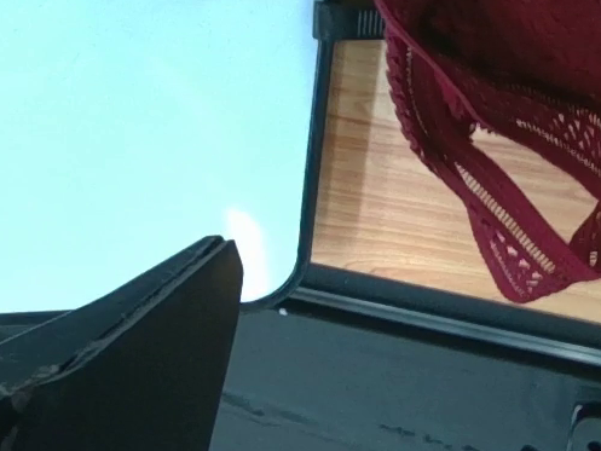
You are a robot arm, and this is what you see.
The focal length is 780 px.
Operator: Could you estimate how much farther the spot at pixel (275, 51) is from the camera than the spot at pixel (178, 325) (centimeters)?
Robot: 15.6 centimeters
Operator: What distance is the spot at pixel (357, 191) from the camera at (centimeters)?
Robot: 32.1 centimeters
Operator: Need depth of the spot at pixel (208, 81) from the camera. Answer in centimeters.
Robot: 27.7 centimeters
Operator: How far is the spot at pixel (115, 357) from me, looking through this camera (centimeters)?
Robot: 9.8 centimeters
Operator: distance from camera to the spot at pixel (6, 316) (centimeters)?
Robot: 30.9 centimeters
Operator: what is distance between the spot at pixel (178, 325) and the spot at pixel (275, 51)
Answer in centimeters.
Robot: 17.4 centimeters
